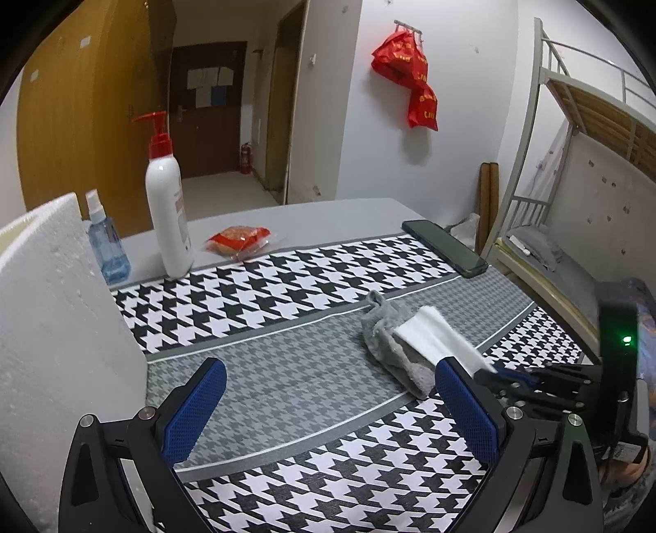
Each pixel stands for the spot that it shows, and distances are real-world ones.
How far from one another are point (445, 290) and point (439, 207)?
170.5cm

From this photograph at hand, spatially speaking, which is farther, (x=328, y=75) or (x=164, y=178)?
(x=328, y=75)

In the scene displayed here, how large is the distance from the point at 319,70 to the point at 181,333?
1665 millimetres

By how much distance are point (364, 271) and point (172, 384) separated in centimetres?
25.5

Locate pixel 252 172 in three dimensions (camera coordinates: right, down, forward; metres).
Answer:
(-1.085, -1.580, 3.180)

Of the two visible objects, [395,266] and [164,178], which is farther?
[395,266]

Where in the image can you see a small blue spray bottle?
(107,250)

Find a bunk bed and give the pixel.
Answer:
[577, 279]

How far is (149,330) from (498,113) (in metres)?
2.473

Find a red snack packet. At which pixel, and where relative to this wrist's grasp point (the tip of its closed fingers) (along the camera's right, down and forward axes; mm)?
(238, 242), offset (-118, -90, 177)

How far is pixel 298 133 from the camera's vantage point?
1.600m

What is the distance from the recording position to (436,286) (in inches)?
12.58

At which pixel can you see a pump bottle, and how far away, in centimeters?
(166, 205), 21.7 centimeters

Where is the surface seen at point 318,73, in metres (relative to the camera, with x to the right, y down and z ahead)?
(-0.071, -1.322, 1.164)

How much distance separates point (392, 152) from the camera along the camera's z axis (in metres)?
1.297

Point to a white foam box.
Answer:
(53,328)

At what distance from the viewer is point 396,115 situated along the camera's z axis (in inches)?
45.05

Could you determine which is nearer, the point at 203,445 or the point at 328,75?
the point at 203,445

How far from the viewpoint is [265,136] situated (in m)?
2.378

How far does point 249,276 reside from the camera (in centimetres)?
29.2

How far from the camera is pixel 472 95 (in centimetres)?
120.6

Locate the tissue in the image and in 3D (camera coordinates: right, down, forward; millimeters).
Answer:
[435, 336], at (95, 47, 212)

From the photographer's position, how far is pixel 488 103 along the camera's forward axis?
1.289 metres
